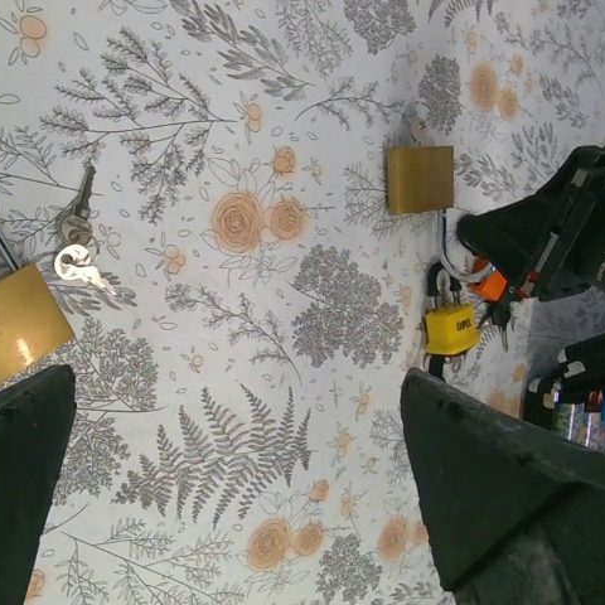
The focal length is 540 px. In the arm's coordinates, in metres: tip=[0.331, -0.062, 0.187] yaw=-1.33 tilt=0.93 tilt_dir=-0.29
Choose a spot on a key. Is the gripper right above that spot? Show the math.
Key: pixel (76, 232)
Spot straight below the gripper: (60, 315)
Offset right in the picture ≈ 0.013 m
Offset up in the picture ≈ 0.043 m
Picture right, in the arm's axes = (cos(yaw), sin(yaw)) = (cos(-1.33), sin(-1.33)) = (0.238, -0.971)
Picture up, in the arm's axes = (-sin(yaw), cos(yaw)) = (0.971, 0.238)
Move = offset right * picture right + offset up * picture up = 0.013 * (0.238, -0.971) + 0.043 * (0.971, 0.238) = (0.045, -0.002) m
New position = tip + move = (0.331, -0.062) + (0.045, -0.002) = (0.376, -0.064) m
Length of the move = sqrt(0.045^2 + (-0.002)^2) = 0.045 m
Lined up (within 0.02 m)? 0.045 >= 0.02, so no
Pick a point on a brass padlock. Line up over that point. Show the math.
Brass padlock: pixel (3, 328)
Spot straight below the gripper: (60, 315)
Offset right in the picture ≈ -0.029 m
Offset up in the picture ≈ -0.004 m
Picture right, in the arm's axes = (cos(yaw), sin(yaw)) = (cos(-1.33), sin(-1.33)) = (0.238, -0.971)
Picture up, in the arm's axes = (-sin(yaw), cos(yaw)) = (0.971, 0.238)
Move = offset right * picture right + offset up * picture up = -0.029 * (0.238, -0.971) + (-0.004) * (0.971, 0.238) = (-0.011, 0.027) m
New position = tip + move = (0.331, -0.062) + (-0.011, 0.027) = (0.320, -0.035) m
Length of the move = sqrt((-0.011)^2 + 0.027^2) = 0.029 m
Lined up to begin with (within 0.02 m)? 0.029 >= 0.02, so no
